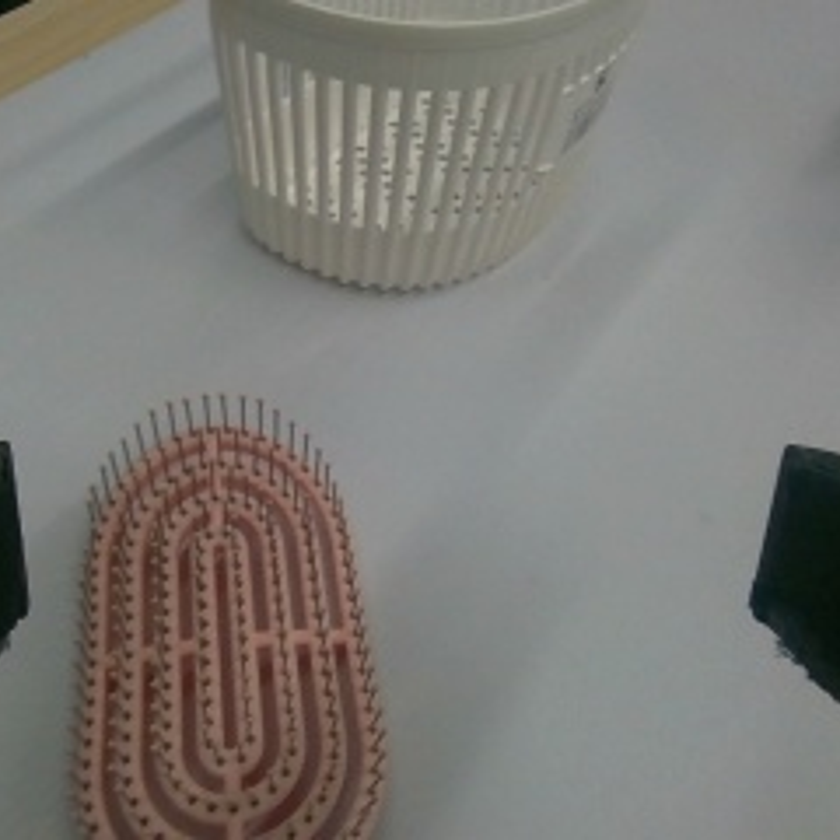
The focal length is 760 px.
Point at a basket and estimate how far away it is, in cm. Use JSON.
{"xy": [421, 145], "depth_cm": 22.4}
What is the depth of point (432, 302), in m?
0.278
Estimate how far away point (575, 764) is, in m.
0.189
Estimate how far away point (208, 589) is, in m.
0.196
